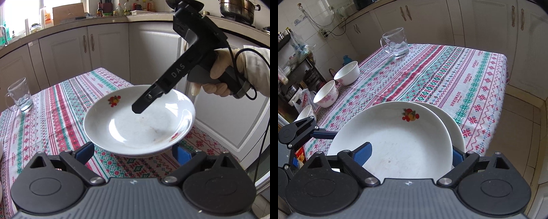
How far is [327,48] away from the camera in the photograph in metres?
1.328

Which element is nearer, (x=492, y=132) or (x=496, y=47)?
(x=492, y=132)

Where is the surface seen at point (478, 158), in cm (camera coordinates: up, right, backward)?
(-3.2, 5.3, -8.1)

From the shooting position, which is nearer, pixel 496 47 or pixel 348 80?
pixel 348 80

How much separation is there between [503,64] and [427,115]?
0.296 m

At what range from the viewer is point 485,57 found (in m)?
0.283

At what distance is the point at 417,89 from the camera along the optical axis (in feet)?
0.938

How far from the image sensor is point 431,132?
0.144 m

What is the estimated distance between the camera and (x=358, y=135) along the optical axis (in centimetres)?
17.6

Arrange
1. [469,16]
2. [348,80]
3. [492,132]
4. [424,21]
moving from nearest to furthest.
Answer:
[492,132] → [348,80] → [469,16] → [424,21]

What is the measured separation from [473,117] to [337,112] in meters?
0.364

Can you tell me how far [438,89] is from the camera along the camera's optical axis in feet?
0.872

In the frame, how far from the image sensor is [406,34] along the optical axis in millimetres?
973

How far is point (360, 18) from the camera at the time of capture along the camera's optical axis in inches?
41.21

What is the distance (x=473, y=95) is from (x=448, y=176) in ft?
0.681

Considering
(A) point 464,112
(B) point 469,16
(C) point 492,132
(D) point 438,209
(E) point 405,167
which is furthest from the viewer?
(B) point 469,16

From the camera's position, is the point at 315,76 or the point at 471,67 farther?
the point at 315,76

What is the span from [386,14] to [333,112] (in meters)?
1.056

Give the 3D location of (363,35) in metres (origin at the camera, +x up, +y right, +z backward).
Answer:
(1.027, -0.582, -1.293)

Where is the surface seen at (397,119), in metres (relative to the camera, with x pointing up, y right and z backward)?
(-0.005, -0.015, -0.174)

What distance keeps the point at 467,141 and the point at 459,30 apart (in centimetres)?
84.4

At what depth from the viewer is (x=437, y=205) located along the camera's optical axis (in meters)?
0.041

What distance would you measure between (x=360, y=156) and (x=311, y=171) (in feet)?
0.182
